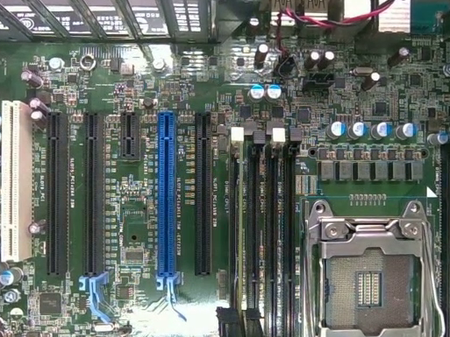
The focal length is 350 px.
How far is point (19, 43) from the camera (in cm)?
20.0
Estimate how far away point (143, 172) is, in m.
0.202
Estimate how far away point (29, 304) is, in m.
0.199
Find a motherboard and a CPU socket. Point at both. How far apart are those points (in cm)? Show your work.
Motherboard: at (169, 185), depth: about 19.8 cm
CPU socket: at (370, 297), depth: about 20.2 cm
Offset in the image plane: about 13.5 cm
Depth offset = 20.2 - 19.8 = 0.4 cm
Distance = sqrt(offset in the image plane^2 + depth offset^2) = sqrt(13.5^2 + 0.4^2) = 13.5 cm
